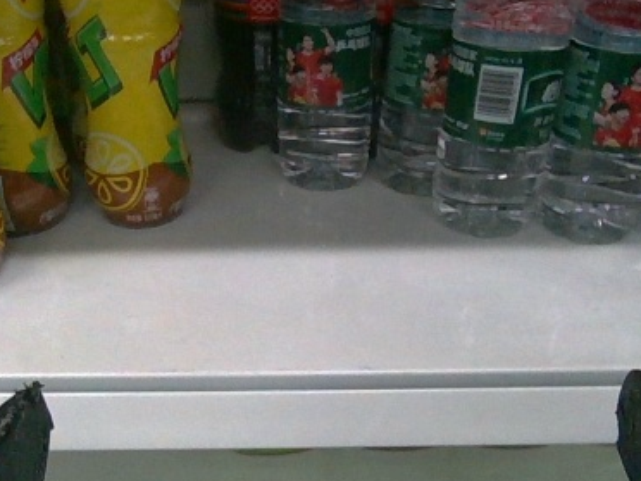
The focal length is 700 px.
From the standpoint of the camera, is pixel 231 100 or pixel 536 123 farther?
pixel 231 100

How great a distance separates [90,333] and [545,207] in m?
0.284

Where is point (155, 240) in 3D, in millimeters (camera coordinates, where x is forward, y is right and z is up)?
(425, -103, 0)

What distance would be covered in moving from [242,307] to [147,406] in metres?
0.077

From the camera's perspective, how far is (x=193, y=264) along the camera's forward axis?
40.2 centimetres

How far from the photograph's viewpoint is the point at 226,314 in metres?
0.362

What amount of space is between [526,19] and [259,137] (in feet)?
0.763

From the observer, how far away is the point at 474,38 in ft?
1.283

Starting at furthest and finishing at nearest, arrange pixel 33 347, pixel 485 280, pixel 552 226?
pixel 552 226, pixel 485 280, pixel 33 347

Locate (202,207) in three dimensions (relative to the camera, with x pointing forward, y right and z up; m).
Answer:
(0.466, -0.081, 0.022)

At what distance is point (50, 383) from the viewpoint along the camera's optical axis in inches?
12.39

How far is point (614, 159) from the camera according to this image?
410mm

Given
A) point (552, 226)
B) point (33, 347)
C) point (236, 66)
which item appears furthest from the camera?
point (236, 66)

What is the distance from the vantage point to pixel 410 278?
0.399 metres

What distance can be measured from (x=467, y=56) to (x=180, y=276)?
20.4cm

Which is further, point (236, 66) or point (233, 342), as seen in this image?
point (236, 66)

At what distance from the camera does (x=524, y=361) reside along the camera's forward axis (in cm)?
33.8

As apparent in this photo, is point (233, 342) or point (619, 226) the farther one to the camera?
point (619, 226)

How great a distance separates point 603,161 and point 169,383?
0.902 feet

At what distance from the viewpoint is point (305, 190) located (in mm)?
497

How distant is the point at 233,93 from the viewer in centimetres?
53.1

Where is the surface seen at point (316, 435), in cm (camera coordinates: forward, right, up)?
(32.6, -0.2, -9.3)

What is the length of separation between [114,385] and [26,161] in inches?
6.39
